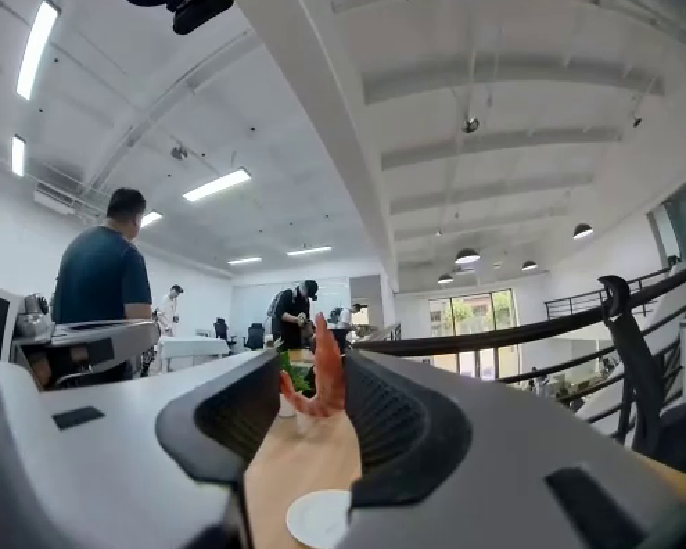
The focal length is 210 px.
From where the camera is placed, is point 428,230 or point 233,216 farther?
point 428,230

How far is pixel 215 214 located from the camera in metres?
4.606

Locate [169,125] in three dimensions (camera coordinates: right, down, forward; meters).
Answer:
(-2.499, -2.175, 1.982)

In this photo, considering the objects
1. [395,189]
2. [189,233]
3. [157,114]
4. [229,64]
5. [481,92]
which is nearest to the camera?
[229,64]

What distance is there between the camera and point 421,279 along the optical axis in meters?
7.195

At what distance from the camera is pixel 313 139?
285.7 cm

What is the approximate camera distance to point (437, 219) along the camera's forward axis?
5.591 metres

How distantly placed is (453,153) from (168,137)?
15.956 feet

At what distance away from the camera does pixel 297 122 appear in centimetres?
249.9

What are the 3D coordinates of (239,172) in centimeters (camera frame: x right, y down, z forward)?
(-126.3, -125.4, 219.2)

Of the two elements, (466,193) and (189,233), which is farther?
(189,233)

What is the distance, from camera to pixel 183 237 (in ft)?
17.052

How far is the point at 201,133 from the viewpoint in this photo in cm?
230.4

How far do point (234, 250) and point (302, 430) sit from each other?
7.443 m

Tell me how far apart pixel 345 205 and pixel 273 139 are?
2451mm

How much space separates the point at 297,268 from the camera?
6.706 metres

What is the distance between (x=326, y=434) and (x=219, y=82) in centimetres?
332.3
